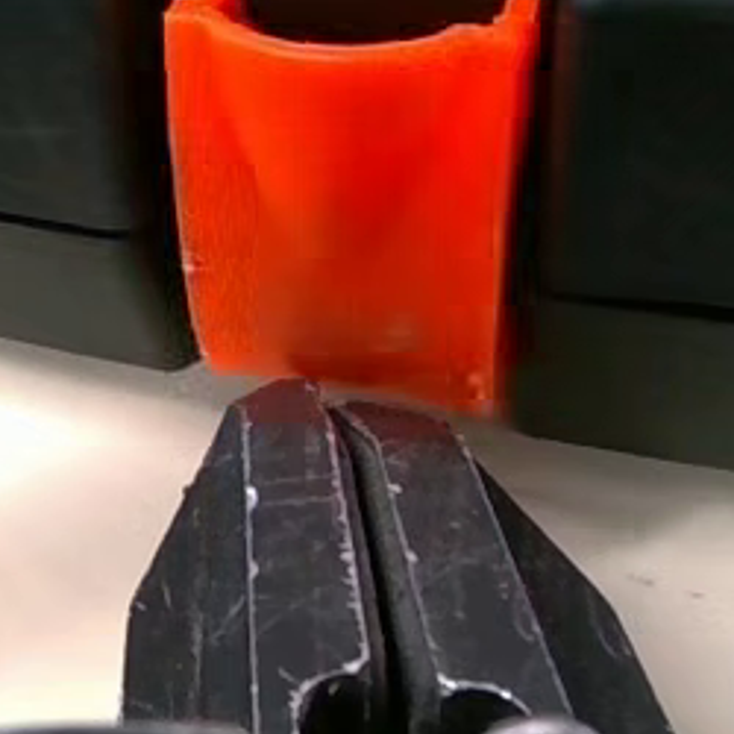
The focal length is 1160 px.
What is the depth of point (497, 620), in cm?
6.7
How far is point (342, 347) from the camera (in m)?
0.107
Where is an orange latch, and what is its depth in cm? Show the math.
Pixel: (339, 171)
Edges: (177, 169), (510, 203)
Apparent size = sqrt((510 - 177)^2 + (203 - 169)^2) = 335 px
Real size ≈ 2.8 cm
Distance from the camera = focal length * real size / apparent size = 1160 * 2.8 / 335 = 9.7 cm
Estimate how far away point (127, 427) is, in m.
0.123
